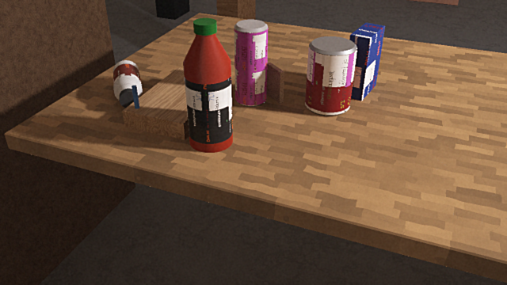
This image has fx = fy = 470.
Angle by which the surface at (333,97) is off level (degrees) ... 90
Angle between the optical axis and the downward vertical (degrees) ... 57
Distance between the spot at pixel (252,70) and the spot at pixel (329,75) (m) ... 0.122
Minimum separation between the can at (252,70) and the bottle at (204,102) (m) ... 0.082
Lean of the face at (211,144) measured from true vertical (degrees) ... 1
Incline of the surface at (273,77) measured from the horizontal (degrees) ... 90
